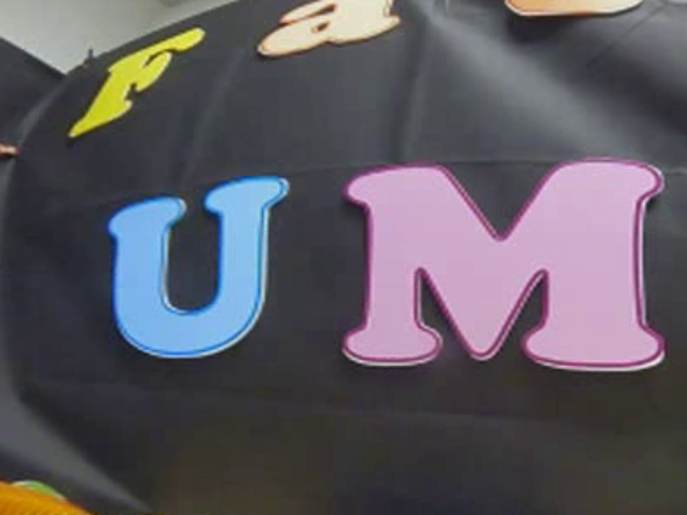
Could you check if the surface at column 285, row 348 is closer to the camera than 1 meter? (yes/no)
yes
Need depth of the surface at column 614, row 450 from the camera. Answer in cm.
46.7 centimeters
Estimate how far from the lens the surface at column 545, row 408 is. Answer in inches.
20.1 inches
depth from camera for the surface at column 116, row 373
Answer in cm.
80.1 centimeters
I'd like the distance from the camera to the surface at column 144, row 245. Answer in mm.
796 millimeters
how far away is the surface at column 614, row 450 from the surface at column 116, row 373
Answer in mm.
744 millimeters
